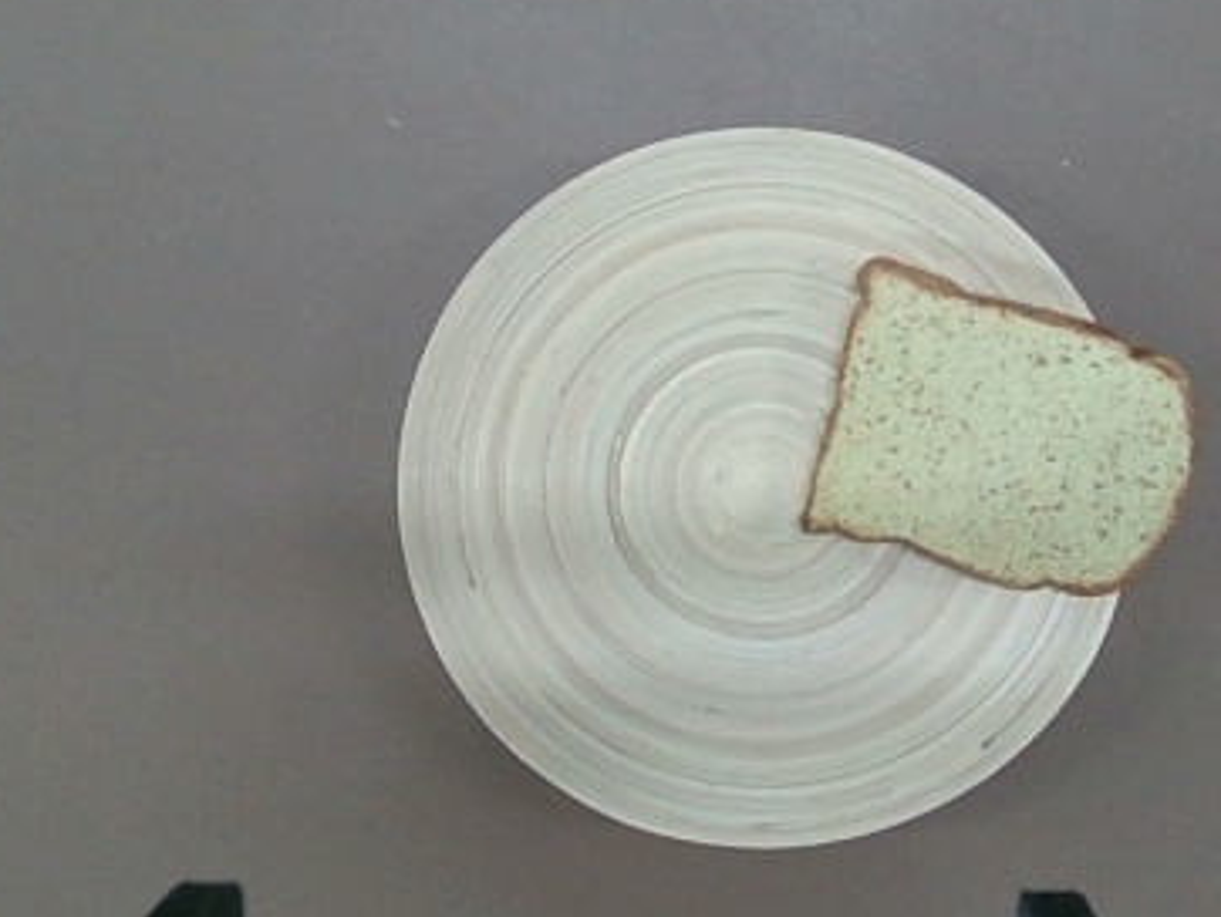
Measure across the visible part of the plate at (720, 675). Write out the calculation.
Real span ≈ 29.7 cm
Edge pixels: (717, 131), (783, 843)
Span in pixels = √((783 - 717)² + (843 - 131)²) = 715 px
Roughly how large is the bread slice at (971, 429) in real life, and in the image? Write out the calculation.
Real span ≈ 13.8 cm
Edge pixels: (837, 391), (1181, 488)
Span in pixels = √((1181 - 837)² + (488 - 391)²) = 357 px
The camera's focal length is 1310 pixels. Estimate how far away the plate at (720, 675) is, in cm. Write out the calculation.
Distance = focal length × real span / span in pixels = 1310 × 29.7 / 715 = 54.4 cm
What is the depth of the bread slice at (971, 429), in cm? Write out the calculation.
Distance = focal length × real span / span in pixels = 1310 × 13.8 / 357 = 50.6 cm
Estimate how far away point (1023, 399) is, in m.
0.511
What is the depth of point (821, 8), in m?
0.540
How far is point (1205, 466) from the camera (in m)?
0.563
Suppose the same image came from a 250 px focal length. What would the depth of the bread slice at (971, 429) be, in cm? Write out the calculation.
Distance = focal length × real span / span in pixels = 250 × 13.8 / 357 = 9.7 cm
